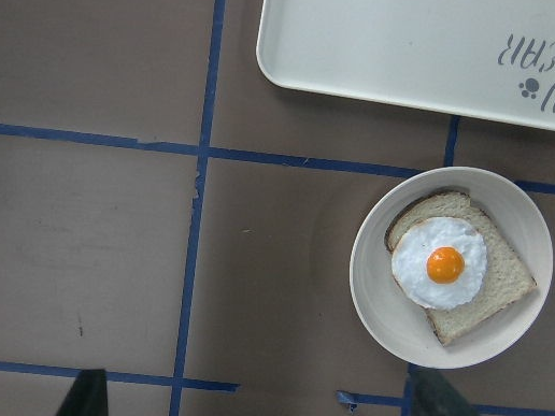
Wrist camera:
the bread horizontal side vs hand - right
tool tip to the bread along axis - 0.321 meters
